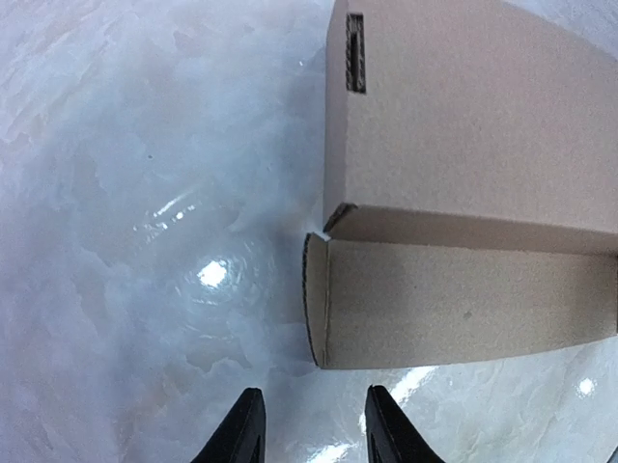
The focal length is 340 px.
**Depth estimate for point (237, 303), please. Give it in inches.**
4.9

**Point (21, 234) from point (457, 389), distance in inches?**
8.1

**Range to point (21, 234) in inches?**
4.6

